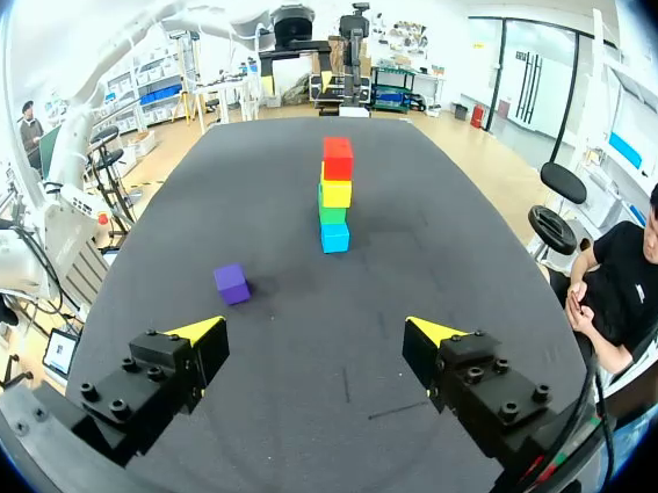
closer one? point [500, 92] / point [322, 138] point [322, 138]
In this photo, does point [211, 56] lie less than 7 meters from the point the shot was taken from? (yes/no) yes
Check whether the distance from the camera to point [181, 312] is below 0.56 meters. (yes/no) yes
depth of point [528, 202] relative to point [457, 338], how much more 1.78 meters
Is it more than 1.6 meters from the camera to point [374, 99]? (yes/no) yes
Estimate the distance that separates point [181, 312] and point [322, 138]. 0.51 meters
